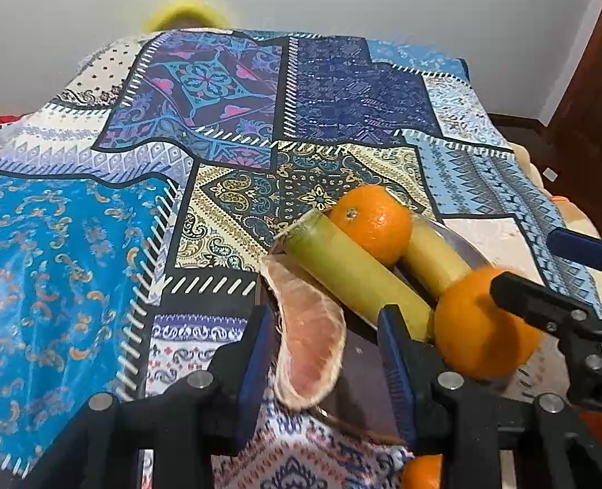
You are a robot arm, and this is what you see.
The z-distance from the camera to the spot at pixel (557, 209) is 33.6 centimetres.
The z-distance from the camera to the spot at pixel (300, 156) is 34.7 centimetres.
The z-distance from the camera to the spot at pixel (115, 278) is 21.6 centimetres.
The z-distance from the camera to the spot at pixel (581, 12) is 110.5 centimetres.
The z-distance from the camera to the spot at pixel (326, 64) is 45.7 centimetres.
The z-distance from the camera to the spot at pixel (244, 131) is 35.4 centimetres.
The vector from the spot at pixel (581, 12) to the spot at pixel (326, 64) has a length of 197.6 centimetres.
